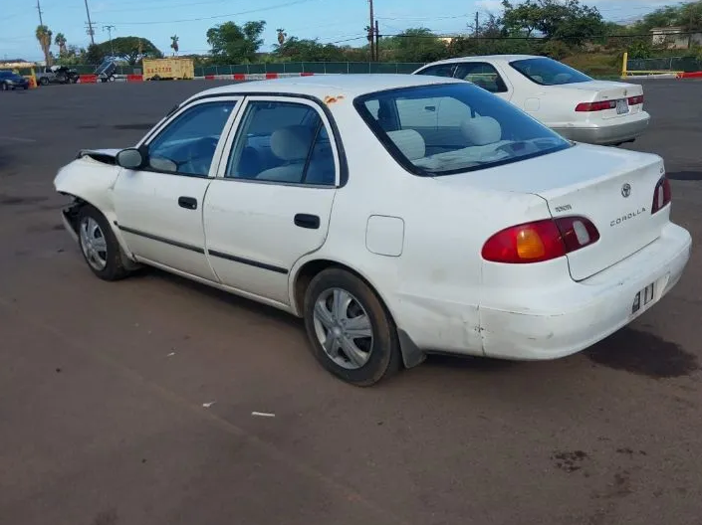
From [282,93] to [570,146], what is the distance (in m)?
1.72

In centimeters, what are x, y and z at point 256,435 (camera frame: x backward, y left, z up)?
(-349, 46, -83)

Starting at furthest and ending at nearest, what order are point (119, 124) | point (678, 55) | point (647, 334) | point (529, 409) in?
1. point (678, 55)
2. point (119, 124)
3. point (647, 334)
4. point (529, 409)

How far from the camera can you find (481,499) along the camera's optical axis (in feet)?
9.54

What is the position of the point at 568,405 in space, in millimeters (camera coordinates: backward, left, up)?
(-3619, -1089, -717)

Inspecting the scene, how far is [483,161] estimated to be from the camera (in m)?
3.81

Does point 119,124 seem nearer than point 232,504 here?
No

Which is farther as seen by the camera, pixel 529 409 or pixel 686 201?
pixel 686 201

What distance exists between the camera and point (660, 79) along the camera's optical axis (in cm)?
3607

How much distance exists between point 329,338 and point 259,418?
1.94 ft

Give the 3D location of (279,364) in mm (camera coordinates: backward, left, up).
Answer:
(-4250, 422, -601)

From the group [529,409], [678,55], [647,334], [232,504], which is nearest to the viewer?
[232,504]

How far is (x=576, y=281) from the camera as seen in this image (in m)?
3.27

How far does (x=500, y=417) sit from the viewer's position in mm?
3539

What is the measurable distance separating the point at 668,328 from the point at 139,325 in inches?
136

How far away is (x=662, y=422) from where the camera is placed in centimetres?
341

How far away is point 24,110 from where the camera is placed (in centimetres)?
2669

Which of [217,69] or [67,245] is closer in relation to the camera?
[67,245]

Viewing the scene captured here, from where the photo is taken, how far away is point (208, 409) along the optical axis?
376cm

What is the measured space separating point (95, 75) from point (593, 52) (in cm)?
4499

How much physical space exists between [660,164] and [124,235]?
3.71 m

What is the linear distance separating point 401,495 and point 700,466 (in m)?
1.28

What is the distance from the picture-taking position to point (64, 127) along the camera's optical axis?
1898 cm
